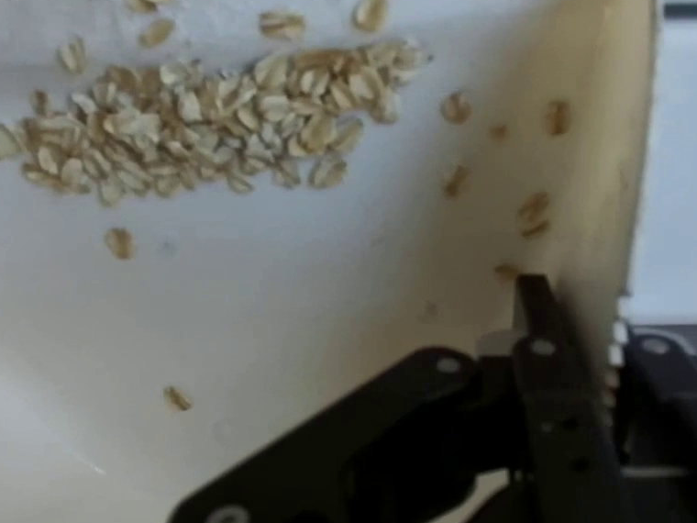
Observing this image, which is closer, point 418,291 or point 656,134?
point 656,134

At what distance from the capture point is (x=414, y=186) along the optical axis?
17.0 cm

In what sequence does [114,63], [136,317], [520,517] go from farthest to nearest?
1. [136,317]
2. [114,63]
3. [520,517]

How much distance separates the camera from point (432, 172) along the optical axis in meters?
0.168

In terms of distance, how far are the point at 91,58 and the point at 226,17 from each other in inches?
1.37

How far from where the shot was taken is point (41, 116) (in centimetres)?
17.6

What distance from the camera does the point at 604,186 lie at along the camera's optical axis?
0.158 metres

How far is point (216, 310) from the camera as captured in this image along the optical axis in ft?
0.641

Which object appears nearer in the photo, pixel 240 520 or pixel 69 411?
pixel 240 520

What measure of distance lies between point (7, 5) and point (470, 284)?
0.129 meters

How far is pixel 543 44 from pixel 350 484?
0.107 meters

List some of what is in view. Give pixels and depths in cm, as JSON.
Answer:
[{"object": "dustpan wall", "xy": [614, 115], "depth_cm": 15.2}]

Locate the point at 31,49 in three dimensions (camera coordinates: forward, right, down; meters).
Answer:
(0.168, -0.074, -0.050)

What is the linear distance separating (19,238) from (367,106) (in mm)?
102

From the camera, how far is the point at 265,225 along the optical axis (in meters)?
0.182

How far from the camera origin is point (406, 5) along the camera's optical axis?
149mm

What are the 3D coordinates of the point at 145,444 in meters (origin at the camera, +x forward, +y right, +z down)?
(0.216, -0.061, 0.056)

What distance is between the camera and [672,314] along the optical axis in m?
0.185
